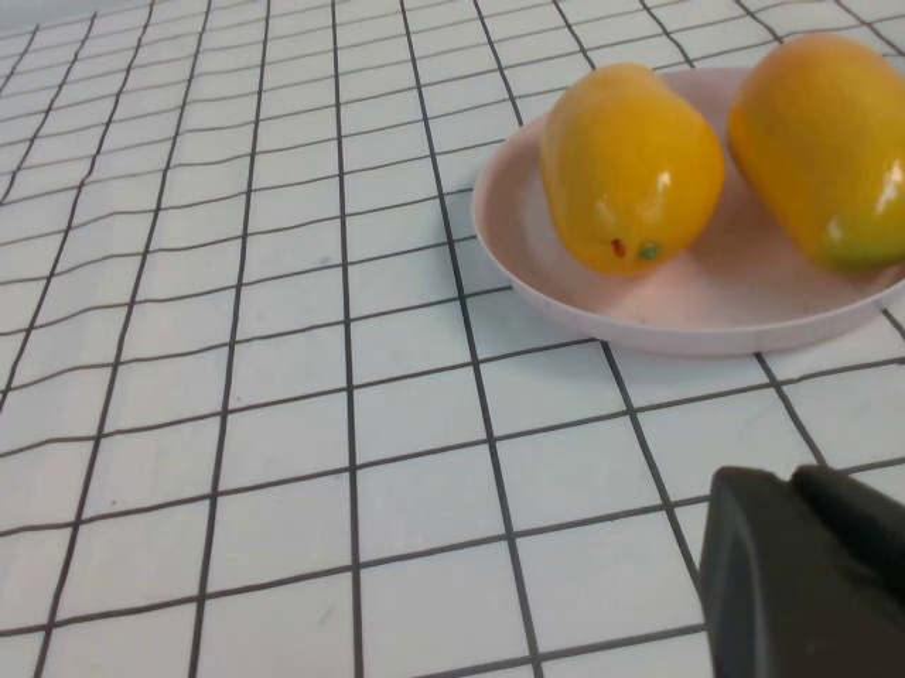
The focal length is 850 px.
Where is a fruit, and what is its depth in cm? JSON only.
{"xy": [632, 170], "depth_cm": 30.1}
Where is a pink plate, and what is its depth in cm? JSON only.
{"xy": [740, 293], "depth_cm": 32.7}
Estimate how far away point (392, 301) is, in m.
0.37
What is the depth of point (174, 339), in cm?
38.5
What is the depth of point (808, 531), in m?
0.09
